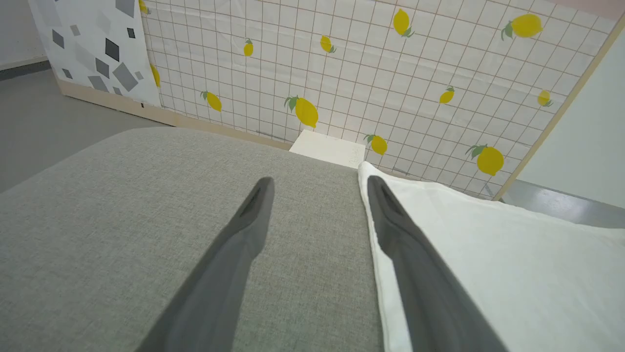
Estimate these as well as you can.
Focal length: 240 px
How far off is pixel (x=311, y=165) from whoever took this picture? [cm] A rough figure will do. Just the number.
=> 30
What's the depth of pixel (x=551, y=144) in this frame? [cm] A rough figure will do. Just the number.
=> 83
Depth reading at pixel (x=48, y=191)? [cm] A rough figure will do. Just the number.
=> 20
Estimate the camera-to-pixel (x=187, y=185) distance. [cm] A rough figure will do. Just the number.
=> 23
